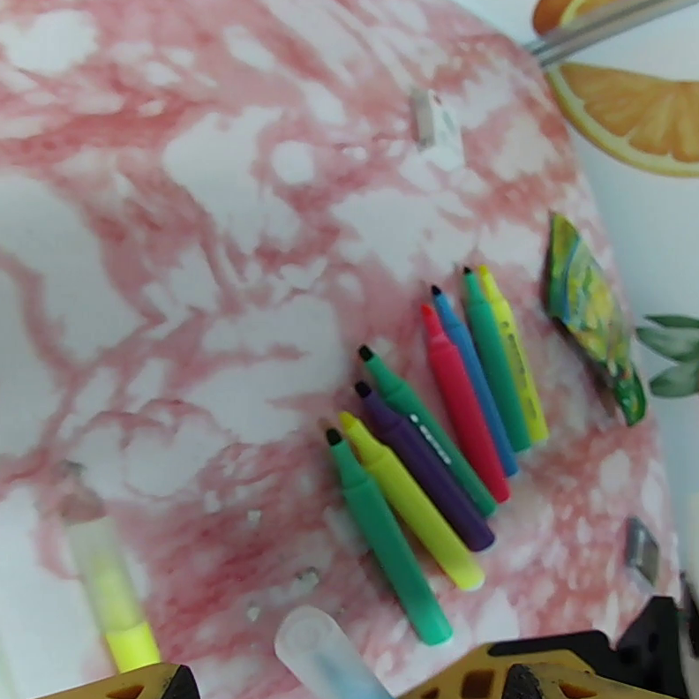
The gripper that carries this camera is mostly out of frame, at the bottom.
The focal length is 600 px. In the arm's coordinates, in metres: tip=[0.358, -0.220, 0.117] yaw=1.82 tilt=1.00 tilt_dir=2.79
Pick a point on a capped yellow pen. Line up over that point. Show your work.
Capped yellow pen: at (116, 597)
Spot straight below the gripper: (85, 618)
Error right in the image ≈ 0.006 m
Error up in the image ≈ 0.008 m
Image right, in the arm's axes = (cos(yaw), sin(yaw)) = (cos(1.82), sin(1.82)) = (-0.247, 0.969)
Image up, in the arm's axes = (-sin(yaw), cos(yaw)) = (-0.969, -0.247)
Move = error right × image right + error up × image up = 0.006 × (-0.247, 0.969) + 0.008 × (-0.969, -0.247) = (-0.009, 0.004) m
Goal = tip + move = (0.358, -0.220) + (-0.009, 0.004) = (0.349, -0.216) m
Length of the move = √((-0.009)² + 0.004²) = 0.010 m
Already lined up (within 0.02 m)? 0.010 < 0.02, so yes
